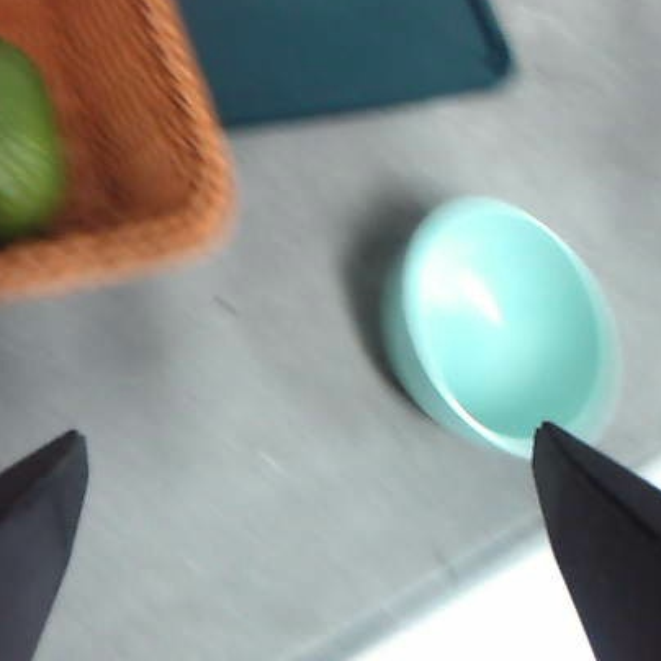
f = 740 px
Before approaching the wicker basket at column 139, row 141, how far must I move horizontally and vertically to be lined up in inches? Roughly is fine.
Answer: left by 3 inches and up by 0 inches
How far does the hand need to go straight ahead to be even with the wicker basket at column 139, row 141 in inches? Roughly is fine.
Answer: 8 inches
